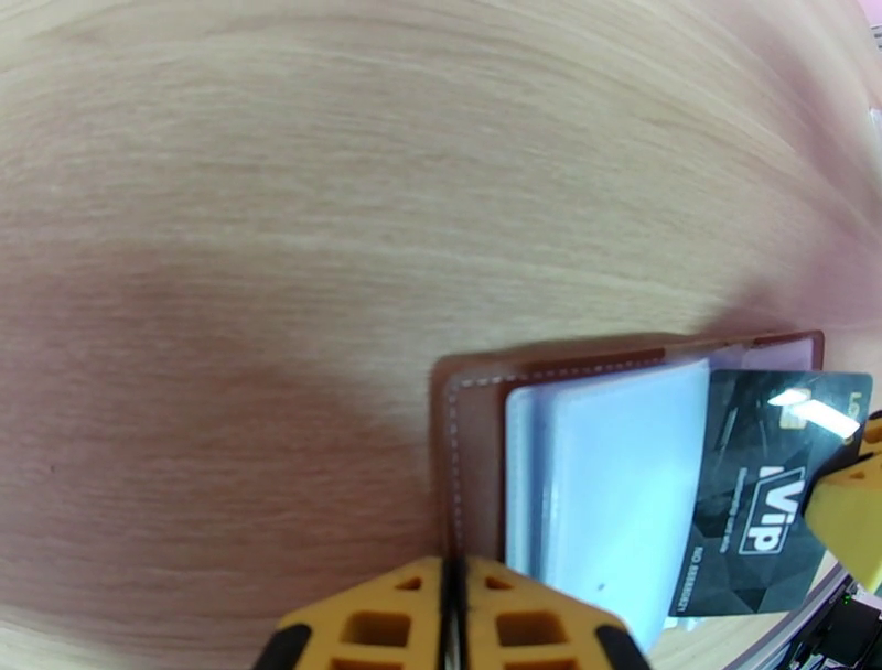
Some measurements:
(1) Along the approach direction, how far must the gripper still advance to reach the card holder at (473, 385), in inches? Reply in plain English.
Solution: Ignoring sideways offset, the card holder at (473, 385) is ahead of the fingertips along the tool axis by 0.8 in.
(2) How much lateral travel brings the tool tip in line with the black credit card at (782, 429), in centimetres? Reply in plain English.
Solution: Centering the tool tip on the black credit card at (782, 429) calls for a sideways translation of 8.8 cm right.
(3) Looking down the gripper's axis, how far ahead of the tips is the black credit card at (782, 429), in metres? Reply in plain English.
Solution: Only counting the approach direction, the black credit card at (782, 429) is forward of the fingertip plane by 0.018 m.
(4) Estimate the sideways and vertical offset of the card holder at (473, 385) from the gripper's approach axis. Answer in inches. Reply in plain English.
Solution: The in-plane displacement from the gripper axis to the card holder at (473, 385) amounts to 0.1 in right and 1.4 in up.
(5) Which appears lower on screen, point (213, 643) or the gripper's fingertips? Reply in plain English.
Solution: Point (213, 643) is lower in the image.
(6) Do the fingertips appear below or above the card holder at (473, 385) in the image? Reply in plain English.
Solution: In the image, the fingertips are below the card holder at (473, 385).
